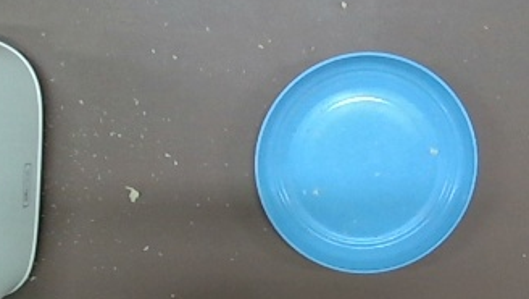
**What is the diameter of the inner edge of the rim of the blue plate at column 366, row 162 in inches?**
~7 in

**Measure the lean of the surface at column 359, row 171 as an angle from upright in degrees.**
~89°

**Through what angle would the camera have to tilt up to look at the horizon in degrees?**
~83°

